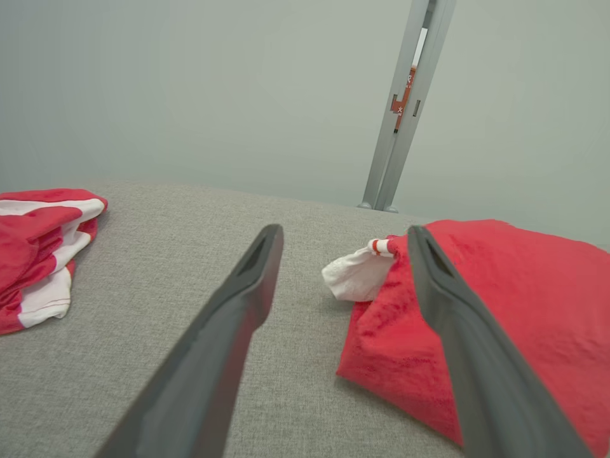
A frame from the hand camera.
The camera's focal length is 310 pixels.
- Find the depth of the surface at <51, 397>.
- approximately 187 millimetres
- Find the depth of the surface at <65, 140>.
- approximately 699 millimetres
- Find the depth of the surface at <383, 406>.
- approximately 201 millimetres
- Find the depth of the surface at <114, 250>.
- approximately 297 millimetres
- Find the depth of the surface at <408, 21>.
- approximately 561 millimetres
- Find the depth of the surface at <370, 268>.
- approximately 232 millimetres
